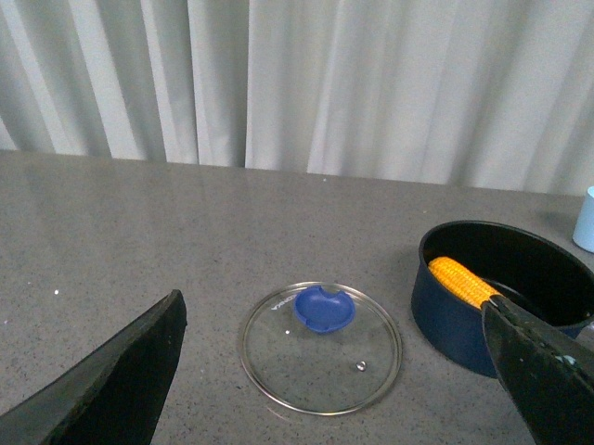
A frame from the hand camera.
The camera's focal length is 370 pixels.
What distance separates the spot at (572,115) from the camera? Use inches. About 24.8 in
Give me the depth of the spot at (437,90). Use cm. About 62.8 cm
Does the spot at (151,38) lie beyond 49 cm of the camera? Yes
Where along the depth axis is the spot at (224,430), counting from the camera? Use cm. About 30.8 cm
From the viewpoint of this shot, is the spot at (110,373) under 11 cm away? Yes
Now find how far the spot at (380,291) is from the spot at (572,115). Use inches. About 19.3 in
